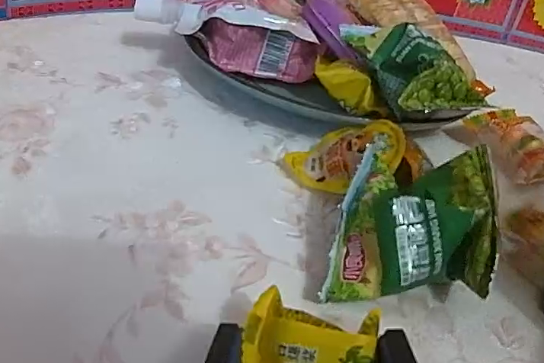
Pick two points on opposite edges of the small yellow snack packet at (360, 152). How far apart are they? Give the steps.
True size ≈ 4.7 cm
Endpoints: (297, 180), (404, 134)
Apparent size = √((404 − 297)² + (180 − 134)²) = 116 px
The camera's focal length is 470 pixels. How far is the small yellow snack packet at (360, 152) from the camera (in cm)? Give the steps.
Depth = focal length × true size ÷ apparent size = 470 × 4.7 ÷ 116 = 19.0 cm
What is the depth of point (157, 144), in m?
0.187
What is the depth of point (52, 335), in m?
0.117
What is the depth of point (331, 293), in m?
0.145
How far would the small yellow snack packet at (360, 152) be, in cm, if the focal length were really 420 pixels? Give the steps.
Depth = focal length × true size ÷ apparent size = 420 × 4.7 ÷ 116 = 17.0 cm
